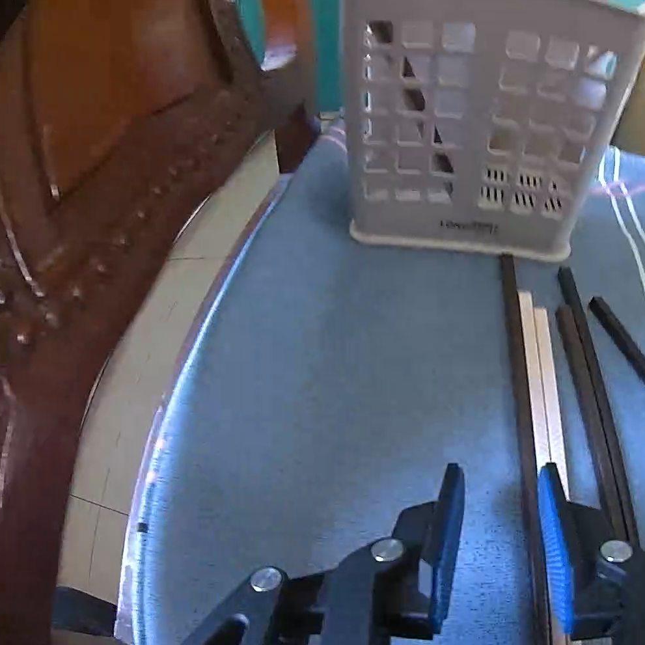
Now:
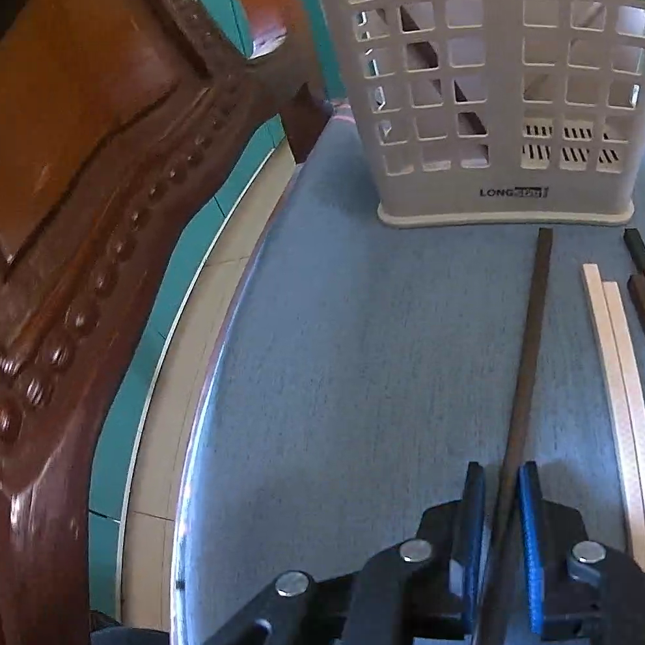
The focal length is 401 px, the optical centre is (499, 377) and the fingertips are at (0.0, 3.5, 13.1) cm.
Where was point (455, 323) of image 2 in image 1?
[407, 333]
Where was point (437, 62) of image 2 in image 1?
[423, 107]
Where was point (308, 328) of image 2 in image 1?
[281, 323]
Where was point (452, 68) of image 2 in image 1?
[435, 115]
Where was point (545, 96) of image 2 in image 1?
[506, 148]
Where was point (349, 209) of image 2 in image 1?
[325, 222]
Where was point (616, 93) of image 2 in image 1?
[567, 151]
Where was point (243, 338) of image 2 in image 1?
[221, 326]
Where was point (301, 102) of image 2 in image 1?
[295, 118]
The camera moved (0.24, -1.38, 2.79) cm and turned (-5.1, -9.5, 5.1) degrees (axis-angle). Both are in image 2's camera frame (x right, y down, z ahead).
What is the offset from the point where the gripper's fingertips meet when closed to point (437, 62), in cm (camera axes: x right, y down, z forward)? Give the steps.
Match in image 1: (423, 107)
Lens distortion: too large to triangulate
Depth ≈ 11.8 cm
Right of the camera ≈ -2.4 cm
Down from the camera ≈ -12.2 cm
Offset = (right, down, depth) - fingertips = (-2.4, -12.2, 11.8) - (0.0, 3.5, 13.1) = (-2.4, -15.7, -1.3) cm
If I closed now, would that point be between the fingertips? no
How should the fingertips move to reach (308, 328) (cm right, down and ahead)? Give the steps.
Match in image 1: (281, 323)
Lens distortion: too large to triangulate
Depth ≈ 15.0 cm
Right of the camera ≈ -7.8 cm
Down from the camera ≈ -2.0 cm
Offset = (right, down, depth) - fingertips = (-7.8, -2.0, 15.0) - (0.0, 3.5, 13.1) = (-7.8, -5.5, 1.9) cm
If I closed now, would that point be between the fingertips? no
